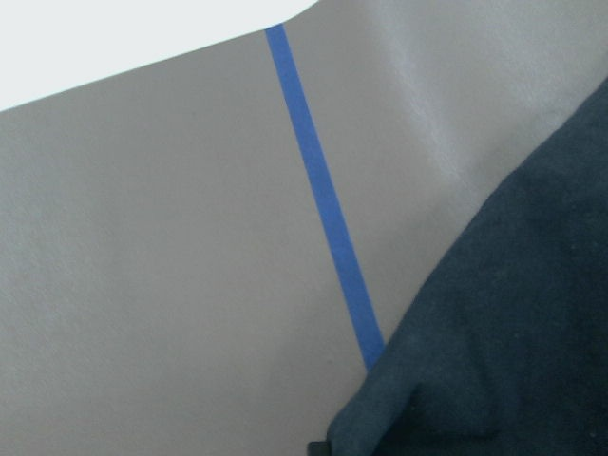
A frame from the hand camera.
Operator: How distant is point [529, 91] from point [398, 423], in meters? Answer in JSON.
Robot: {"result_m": 0.159}
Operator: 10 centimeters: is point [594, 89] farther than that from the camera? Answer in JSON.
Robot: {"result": true}
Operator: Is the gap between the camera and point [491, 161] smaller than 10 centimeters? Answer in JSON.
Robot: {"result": false}
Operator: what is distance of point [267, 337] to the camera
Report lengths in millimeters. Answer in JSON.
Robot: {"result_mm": 187}
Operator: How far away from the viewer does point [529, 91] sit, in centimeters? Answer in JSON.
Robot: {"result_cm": 20.6}
